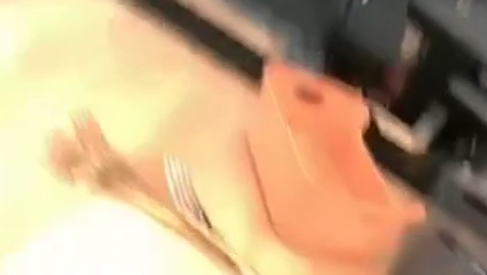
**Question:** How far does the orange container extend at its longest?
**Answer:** 8.9 inches

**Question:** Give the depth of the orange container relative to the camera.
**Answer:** 17.4 inches

